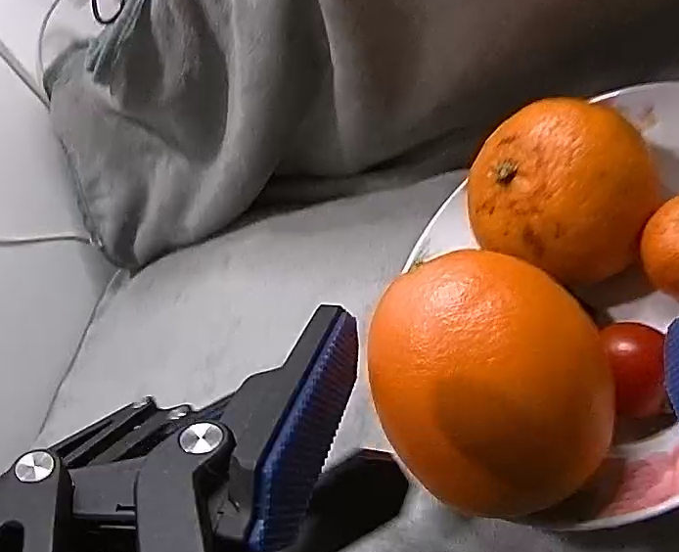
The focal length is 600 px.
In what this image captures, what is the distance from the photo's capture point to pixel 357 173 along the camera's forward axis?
39.6cm

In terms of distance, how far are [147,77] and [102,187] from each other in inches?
7.75

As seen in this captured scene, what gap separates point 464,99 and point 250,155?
0.531 feet

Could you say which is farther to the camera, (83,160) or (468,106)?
(83,160)

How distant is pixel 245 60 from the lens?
329 millimetres

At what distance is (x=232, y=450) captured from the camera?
0.087m

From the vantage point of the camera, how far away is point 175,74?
380 millimetres

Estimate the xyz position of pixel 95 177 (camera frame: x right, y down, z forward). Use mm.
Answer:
(-241, -83, 549)

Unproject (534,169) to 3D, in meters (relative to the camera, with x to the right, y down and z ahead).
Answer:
(0.066, -0.036, 0.195)

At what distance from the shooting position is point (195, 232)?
20.07 inches

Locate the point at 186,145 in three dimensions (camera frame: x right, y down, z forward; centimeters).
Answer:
(-12.4, -9.7, 46.1)

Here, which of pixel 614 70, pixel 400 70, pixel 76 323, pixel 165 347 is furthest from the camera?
pixel 76 323

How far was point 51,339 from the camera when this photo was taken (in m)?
0.591

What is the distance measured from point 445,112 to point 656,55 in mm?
112

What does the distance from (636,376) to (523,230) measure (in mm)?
65

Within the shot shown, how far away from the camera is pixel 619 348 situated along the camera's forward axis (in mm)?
168

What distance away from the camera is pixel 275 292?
0.392 metres

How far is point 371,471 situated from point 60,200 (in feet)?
1.917

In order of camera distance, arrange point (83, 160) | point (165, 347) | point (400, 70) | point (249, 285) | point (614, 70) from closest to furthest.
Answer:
point (614, 70)
point (400, 70)
point (249, 285)
point (165, 347)
point (83, 160)

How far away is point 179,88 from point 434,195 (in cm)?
19.1

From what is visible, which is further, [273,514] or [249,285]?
[249,285]

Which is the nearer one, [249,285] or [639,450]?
[639,450]

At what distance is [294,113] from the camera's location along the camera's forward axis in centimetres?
35.0
